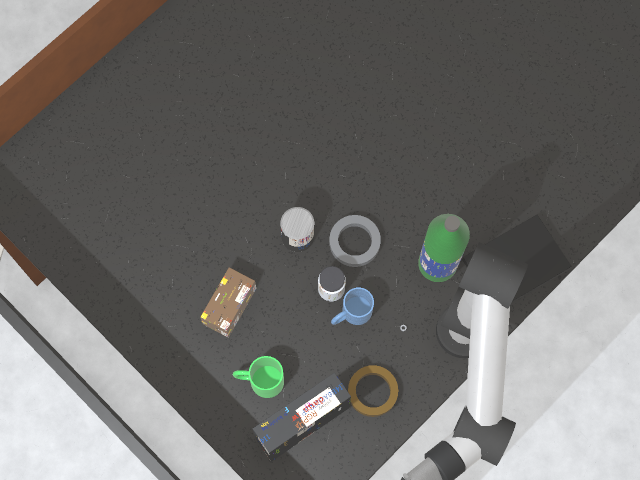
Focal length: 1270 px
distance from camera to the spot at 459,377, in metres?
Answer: 2.78 m
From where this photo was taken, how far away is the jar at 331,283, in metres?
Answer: 2.74 m
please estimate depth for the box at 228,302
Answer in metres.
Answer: 2.75 m
